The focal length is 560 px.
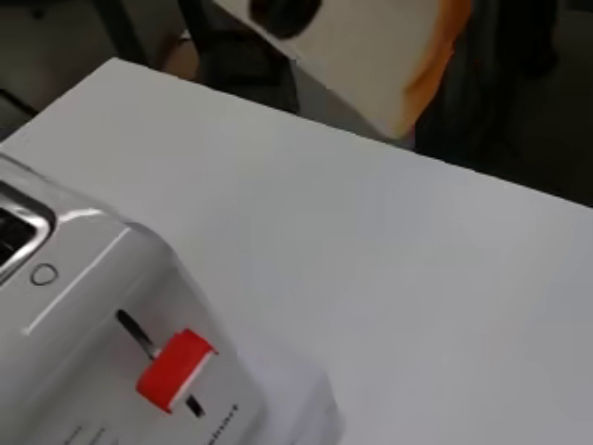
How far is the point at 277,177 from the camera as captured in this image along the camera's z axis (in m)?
0.620

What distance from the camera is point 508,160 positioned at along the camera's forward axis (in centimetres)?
158.7

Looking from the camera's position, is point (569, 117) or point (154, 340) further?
point (569, 117)

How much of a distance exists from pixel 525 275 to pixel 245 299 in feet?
0.815

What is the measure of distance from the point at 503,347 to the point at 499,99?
1.346 metres

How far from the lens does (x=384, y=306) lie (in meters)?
0.492

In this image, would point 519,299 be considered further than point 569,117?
No

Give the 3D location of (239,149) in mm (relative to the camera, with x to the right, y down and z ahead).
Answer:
(-70, -86, 660)

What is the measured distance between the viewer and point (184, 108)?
0.730 m

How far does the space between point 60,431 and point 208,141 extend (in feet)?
1.569

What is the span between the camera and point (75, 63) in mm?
2297

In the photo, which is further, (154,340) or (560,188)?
(560,188)

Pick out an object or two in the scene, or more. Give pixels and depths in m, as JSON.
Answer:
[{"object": "white two-slot toaster", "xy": [84, 306], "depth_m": 0.244}]

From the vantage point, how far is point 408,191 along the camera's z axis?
57.3 centimetres

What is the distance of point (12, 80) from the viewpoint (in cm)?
230.3

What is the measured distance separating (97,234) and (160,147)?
0.441 meters

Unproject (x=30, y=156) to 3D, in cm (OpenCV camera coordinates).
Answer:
(-34.2, -8.4, 72.3)

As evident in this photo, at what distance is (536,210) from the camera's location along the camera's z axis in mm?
531
